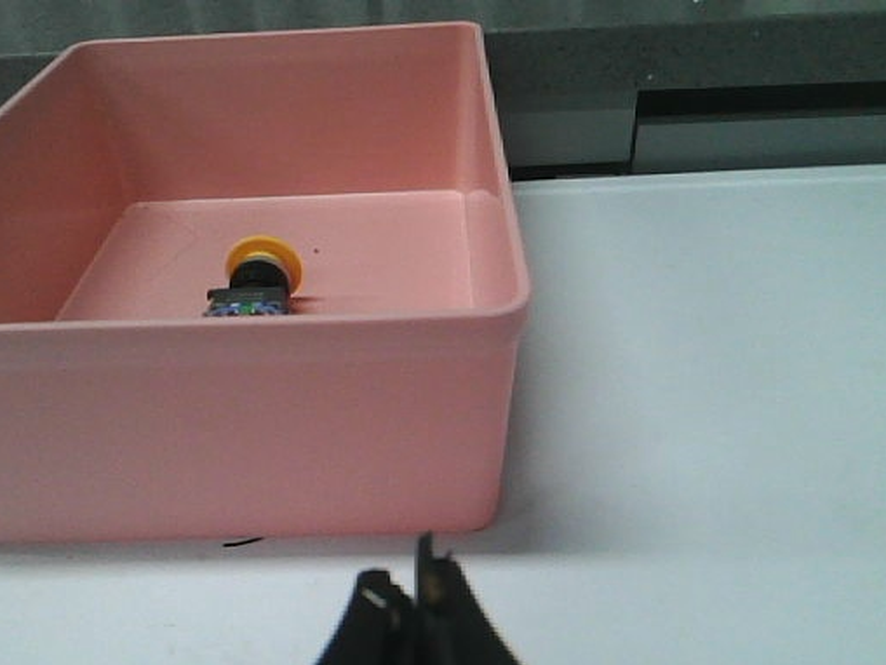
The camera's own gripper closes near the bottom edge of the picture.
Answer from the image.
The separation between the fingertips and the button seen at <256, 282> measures twelve inches.
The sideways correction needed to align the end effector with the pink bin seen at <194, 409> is three inches to the left.
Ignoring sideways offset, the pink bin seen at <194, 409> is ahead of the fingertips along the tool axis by six inches.
